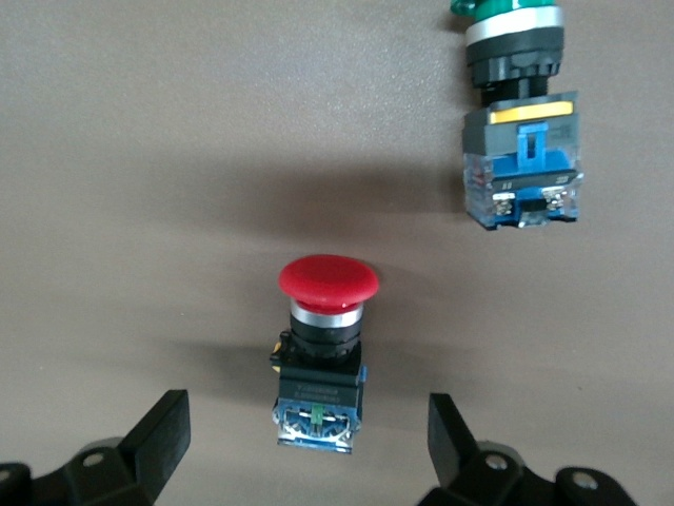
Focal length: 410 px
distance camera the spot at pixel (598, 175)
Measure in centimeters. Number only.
15.9
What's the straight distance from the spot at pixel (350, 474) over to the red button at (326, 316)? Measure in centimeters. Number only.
10.7
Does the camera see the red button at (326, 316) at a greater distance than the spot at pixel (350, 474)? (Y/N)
N
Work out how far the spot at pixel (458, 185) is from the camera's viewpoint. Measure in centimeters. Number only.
16.4
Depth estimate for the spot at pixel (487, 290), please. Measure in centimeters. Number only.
17.6
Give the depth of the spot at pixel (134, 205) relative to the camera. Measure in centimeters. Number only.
17.8
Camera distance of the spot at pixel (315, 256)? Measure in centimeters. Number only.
17.4
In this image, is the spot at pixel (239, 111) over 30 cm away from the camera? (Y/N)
N
